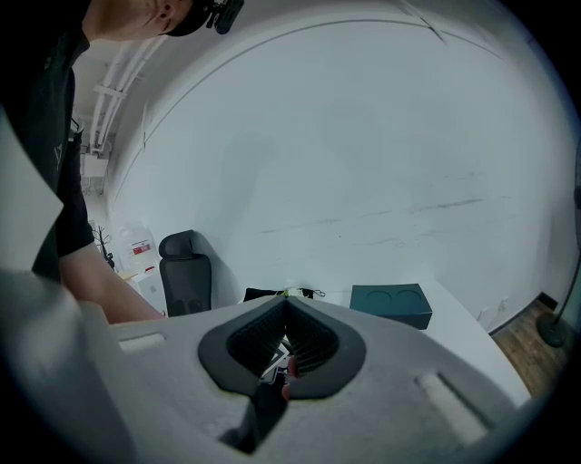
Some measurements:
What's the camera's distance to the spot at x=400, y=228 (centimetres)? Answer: 42.3 centimetres
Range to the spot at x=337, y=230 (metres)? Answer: 0.502 metres
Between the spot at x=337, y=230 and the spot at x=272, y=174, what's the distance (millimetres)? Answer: 343 millimetres
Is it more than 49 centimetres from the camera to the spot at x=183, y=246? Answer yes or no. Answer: Yes
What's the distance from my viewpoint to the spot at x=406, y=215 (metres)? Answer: 0.408 metres
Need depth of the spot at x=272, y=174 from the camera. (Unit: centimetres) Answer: 54.1 centimetres
